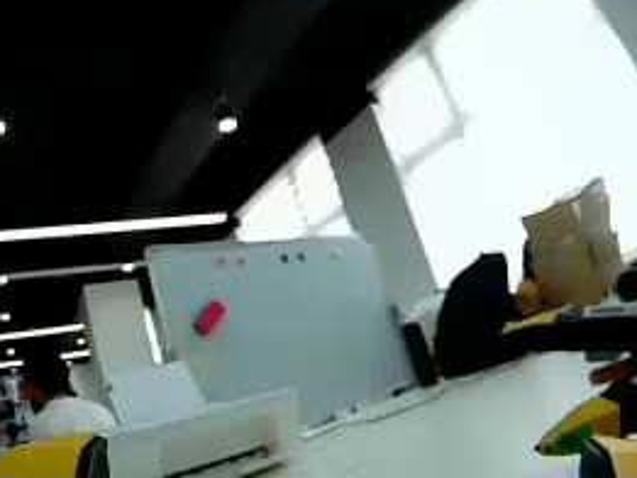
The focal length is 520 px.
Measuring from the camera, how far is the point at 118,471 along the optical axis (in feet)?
2.746

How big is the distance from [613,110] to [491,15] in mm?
1004

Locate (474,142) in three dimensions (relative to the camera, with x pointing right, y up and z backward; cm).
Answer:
(96.6, 59.0, -303.6)

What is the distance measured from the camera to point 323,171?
165.13 inches

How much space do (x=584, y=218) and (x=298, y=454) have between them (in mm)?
1293

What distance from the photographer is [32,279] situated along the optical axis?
5074 millimetres

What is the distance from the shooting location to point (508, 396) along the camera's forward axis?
2.971ft

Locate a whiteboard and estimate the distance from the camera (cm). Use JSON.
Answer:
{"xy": [279, 315], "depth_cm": 158.7}

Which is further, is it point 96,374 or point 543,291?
point 96,374

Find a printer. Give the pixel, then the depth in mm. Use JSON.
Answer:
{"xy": [203, 447], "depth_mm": 959}

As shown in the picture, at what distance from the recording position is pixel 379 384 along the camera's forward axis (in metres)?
1.700

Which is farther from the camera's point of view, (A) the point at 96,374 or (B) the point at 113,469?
(A) the point at 96,374

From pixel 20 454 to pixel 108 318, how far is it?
6163mm

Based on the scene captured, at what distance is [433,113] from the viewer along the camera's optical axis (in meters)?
3.270

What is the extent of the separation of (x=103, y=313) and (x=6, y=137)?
312.8 cm

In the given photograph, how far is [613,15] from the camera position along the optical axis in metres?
2.231

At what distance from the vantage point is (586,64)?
7.875 ft

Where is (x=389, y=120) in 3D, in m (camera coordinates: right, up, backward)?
(0.507, 0.845, -3.586)

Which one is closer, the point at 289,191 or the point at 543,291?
the point at 543,291
